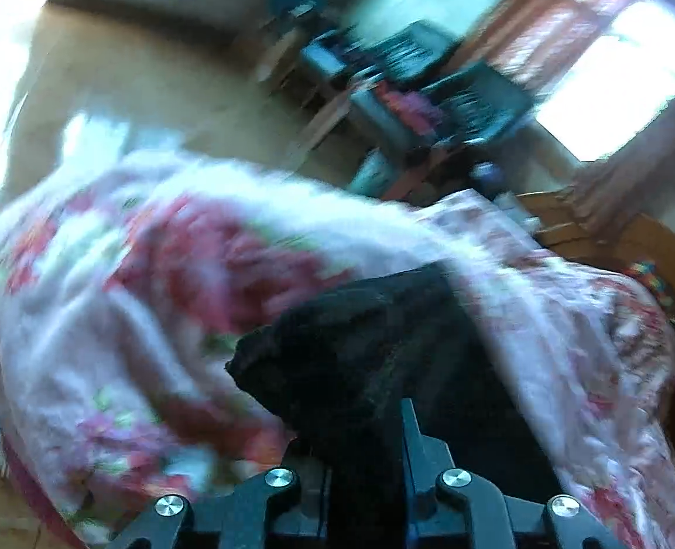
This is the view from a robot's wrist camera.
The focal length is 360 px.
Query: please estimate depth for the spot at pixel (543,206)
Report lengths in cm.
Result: 164.6 cm
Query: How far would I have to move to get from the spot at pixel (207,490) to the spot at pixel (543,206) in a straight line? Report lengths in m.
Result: 1.953 m
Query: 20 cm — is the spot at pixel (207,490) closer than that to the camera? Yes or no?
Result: yes
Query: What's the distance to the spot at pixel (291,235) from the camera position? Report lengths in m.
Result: 0.200 m
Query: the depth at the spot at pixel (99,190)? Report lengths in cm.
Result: 17.9 cm
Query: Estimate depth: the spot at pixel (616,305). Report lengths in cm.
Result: 106.4 cm
